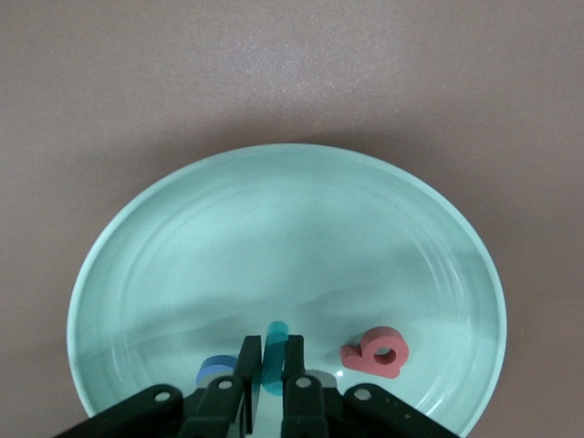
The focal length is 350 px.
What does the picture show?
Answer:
A black gripper reaches over a light green oval plate on a brownish surface, with a teal piece between its fingers and a red looped piece and a blue curved piece nearby.
Tell me the distance between pixel (x=139, y=355) and the green plate located at (x=182, y=238).
Answer:
6.5 cm
Which one's further back, the green plate located at (x=182, y=238) or pixel (x=569, y=349)?
Answer:
pixel (x=569, y=349)
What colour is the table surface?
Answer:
The surface is a brownish grey.
How far is pixel (x=303, y=286) away from pixel (x=368, y=368)?
Answer:
5.5 cm
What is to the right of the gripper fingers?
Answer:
It is a small red piece with a rounded, looped shape and a hole in it.
